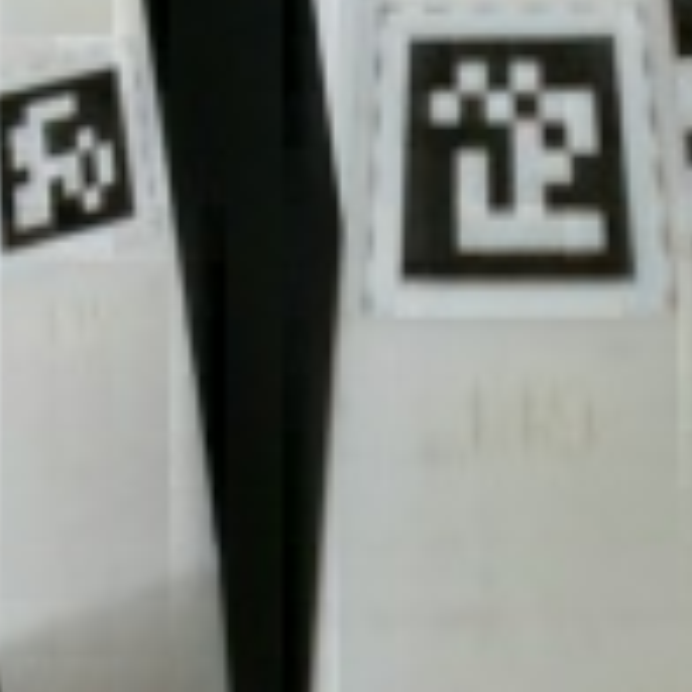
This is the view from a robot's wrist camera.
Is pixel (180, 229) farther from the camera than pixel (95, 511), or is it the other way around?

pixel (180, 229)

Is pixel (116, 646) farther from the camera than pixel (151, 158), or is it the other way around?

pixel (151, 158)

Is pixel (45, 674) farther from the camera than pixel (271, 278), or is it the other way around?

pixel (271, 278)

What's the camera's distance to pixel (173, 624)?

16.6 cm

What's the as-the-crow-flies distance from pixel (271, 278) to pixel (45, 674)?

7.0 cm

